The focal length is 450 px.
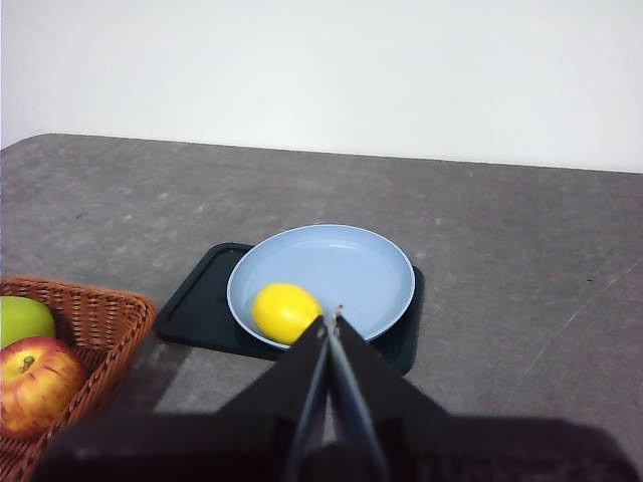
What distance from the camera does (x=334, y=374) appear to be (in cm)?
11.3

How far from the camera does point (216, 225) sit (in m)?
0.63

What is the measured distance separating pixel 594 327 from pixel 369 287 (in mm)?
225

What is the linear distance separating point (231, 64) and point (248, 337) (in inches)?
20.08

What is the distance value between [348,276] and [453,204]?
231 mm

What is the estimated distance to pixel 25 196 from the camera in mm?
720

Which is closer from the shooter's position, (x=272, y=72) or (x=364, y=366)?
(x=364, y=366)

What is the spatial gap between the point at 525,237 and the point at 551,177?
0.18 meters

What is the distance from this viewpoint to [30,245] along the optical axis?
0.61m

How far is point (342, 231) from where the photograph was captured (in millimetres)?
549

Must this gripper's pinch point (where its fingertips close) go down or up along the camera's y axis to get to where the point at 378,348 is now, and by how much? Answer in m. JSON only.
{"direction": "down", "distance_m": 0.075}

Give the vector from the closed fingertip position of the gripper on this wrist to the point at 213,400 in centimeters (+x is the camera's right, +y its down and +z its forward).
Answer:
(-10.3, 11.2, 27.8)

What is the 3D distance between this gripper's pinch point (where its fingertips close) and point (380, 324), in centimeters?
32.8

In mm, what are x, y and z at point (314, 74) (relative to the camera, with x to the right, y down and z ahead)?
(-24, -269, 739)

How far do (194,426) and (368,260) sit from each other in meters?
0.47

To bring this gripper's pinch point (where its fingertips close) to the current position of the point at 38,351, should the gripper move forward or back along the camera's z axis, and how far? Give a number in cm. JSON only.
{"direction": "forward", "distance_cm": 22.8}

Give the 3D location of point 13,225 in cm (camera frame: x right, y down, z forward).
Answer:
(-45.2, -2.0, 65.0)

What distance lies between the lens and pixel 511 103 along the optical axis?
0.69m

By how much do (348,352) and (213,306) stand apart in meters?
0.41

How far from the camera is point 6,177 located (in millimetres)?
781

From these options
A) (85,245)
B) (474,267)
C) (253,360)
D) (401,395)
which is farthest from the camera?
(85,245)

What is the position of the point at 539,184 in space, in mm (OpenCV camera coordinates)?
(317, -84, 689)

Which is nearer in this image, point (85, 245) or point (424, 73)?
point (85, 245)

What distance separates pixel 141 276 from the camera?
0.55 meters

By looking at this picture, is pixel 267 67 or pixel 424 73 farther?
pixel 267 67

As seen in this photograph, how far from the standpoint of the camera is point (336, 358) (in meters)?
0.11

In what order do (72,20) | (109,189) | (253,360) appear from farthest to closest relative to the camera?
(72,20), (109,189), (253,360)
